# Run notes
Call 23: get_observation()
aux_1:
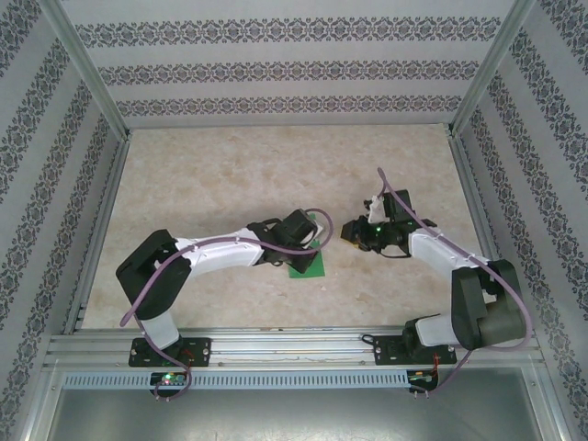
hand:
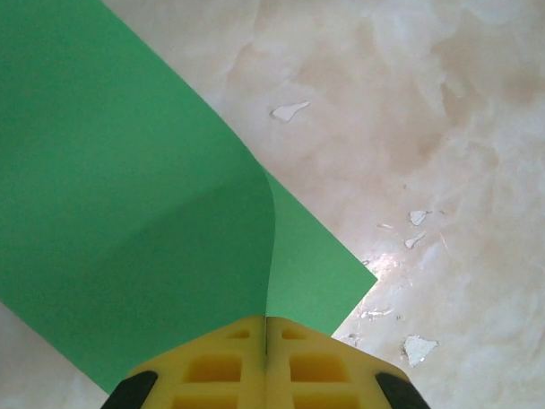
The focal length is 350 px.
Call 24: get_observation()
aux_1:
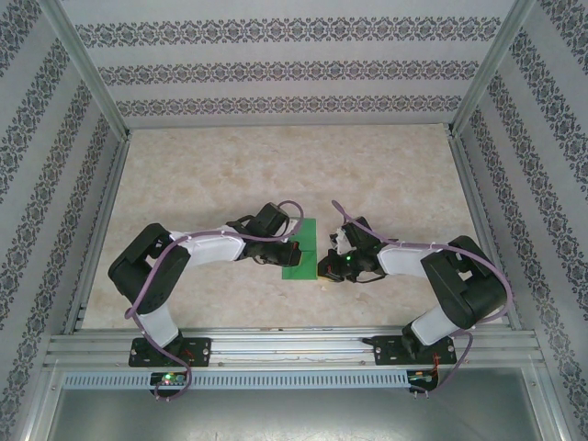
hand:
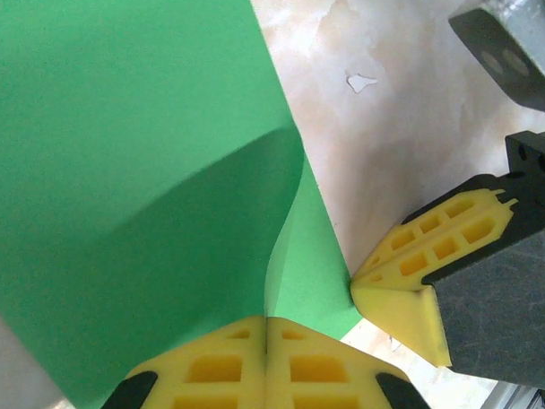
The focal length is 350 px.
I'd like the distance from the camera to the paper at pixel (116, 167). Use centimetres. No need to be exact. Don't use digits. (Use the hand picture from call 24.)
Nine centimetres.
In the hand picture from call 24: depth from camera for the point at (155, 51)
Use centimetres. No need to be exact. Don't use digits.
Nine centimetres.
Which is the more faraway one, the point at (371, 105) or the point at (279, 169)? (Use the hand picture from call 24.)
The point at (371, 105).
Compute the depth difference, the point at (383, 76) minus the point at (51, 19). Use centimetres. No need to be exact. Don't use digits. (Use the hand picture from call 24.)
Six centimetres.
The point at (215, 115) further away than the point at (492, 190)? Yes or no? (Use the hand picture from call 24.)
No.
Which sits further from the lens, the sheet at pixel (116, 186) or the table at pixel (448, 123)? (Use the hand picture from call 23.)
The table.
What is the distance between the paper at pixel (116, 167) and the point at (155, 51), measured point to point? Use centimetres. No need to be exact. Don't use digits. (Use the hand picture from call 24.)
Three centimetres.
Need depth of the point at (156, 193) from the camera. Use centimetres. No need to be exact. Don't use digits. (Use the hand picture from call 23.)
Thirteen centimetres.
